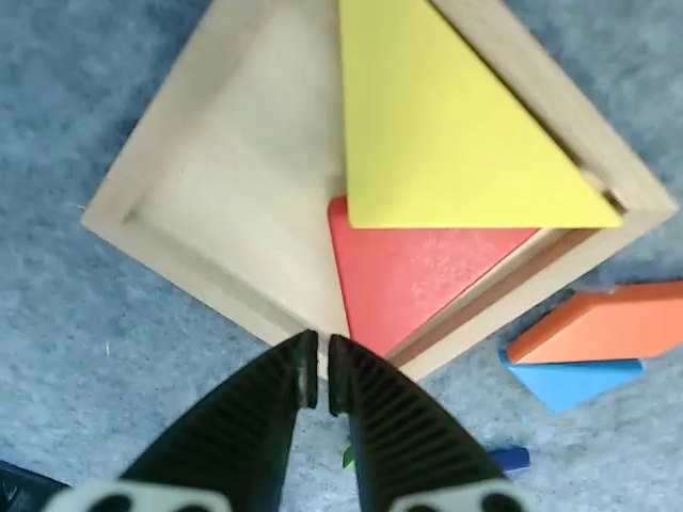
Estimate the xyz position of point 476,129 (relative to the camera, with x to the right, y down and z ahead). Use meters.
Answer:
(0.030, -0.031, 0.116)

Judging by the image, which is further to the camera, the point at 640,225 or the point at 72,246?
the point at 72,246

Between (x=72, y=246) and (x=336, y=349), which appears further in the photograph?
(x=72, y=246)

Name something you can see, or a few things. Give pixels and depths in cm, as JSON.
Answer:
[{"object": "big yellow triangle", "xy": [437, 117], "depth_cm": 11.5}, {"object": "square wooden tray", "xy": [203, 182], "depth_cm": 14.0}, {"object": "red triangle", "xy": [410, 272], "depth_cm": 14.3}, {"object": "orange parallelogram", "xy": [604, 321], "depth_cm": 15.0}]

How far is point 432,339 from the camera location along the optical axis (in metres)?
0.163

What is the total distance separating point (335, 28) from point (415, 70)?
2.2 cm

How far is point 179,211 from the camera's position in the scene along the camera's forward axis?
0.480 feet

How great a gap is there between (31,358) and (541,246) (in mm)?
199

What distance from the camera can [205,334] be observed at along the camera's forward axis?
0.590 ft

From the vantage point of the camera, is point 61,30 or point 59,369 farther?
point 59,369

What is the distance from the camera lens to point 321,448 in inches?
8.48

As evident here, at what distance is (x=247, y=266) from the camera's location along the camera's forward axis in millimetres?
158

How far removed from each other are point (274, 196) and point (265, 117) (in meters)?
0.024

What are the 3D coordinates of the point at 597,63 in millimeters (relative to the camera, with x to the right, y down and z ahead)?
(59, -47, 116)

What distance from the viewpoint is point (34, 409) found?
21.6 cm

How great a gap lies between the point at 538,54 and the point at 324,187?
0.063 metres

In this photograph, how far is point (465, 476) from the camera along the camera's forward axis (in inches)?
3.10

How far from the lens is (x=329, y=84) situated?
0.121 m
